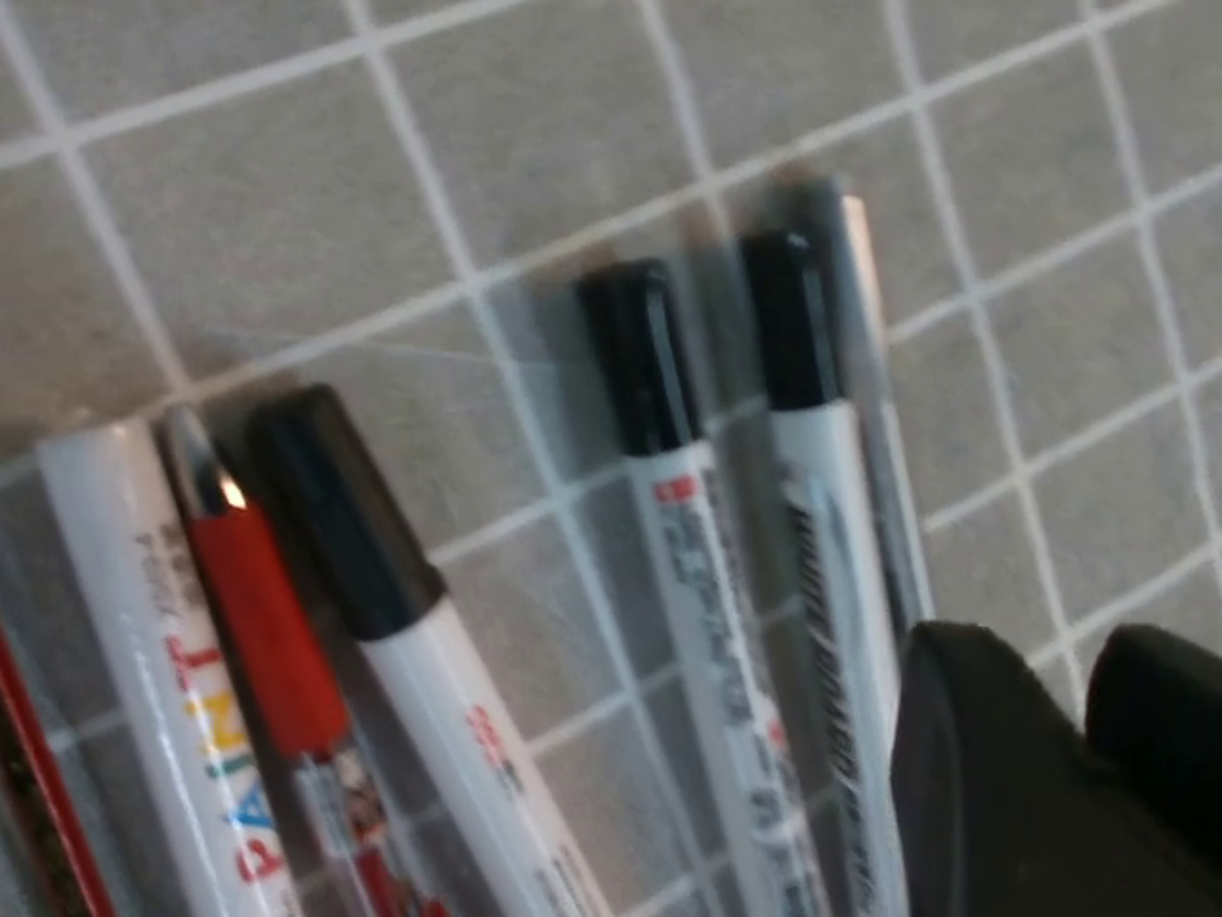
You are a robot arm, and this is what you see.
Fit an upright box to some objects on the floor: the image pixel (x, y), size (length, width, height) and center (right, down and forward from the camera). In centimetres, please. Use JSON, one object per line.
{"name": "white marker black cap", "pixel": [306, 444], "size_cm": [3.7, 1.4, 1.6], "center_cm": [-4.1, 0.8, 17.2]}

